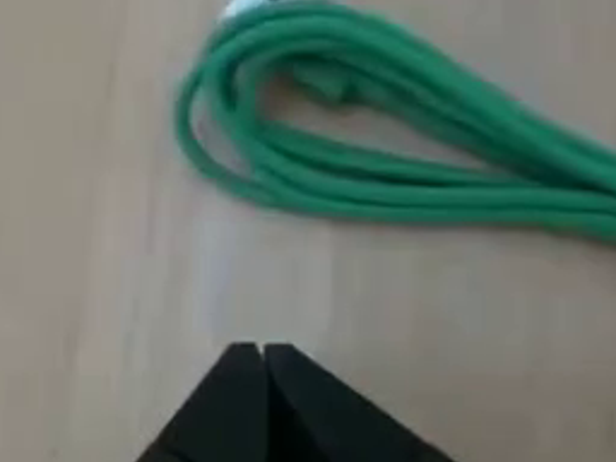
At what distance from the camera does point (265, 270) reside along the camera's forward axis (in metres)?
0.142

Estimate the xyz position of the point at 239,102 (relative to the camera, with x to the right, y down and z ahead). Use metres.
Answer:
(-0.012, -0.023, 0.137)

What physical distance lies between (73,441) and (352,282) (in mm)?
58

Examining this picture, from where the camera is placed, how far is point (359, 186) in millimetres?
138

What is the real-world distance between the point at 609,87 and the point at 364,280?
0.053m

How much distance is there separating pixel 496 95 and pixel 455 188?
0.017m

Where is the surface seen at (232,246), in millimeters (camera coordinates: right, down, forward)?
(-14, 3, 143)

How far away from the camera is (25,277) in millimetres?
146

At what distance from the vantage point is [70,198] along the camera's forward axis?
5.83 inches

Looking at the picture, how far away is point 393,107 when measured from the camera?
14.2 cm

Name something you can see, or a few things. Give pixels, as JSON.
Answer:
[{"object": "green cable", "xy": [494, 167]}]

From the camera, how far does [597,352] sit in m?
0.134

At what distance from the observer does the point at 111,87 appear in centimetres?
15.2

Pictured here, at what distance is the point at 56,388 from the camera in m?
0.140

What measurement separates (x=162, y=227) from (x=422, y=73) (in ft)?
0.177
